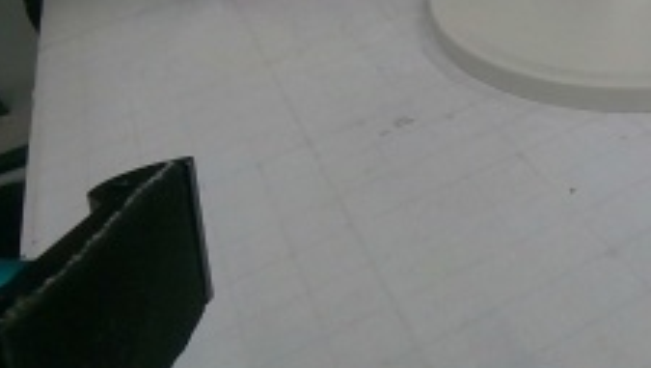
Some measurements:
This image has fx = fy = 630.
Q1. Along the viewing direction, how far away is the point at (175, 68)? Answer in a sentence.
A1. From the viewpoint of this photo, the point at (175, 68) is 36.4 cm away.

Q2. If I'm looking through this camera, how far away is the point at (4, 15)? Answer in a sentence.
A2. Along the camera's viewing axis, the point at (4, 15) is 261.1 cm out.

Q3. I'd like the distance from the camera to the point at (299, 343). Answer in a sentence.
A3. From where the picture was taken, the point at (299, 343) is about 20.5 cm away.

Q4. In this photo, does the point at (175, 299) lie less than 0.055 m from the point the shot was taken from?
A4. no

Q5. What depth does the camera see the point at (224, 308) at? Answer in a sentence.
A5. Measured from the camera, the point at (224, 308) is 22.4 cm away.

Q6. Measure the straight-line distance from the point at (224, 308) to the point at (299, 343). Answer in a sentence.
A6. The segment joining the point at (224, 308) and the point at (299, 343) has a length of 3.4 cm.

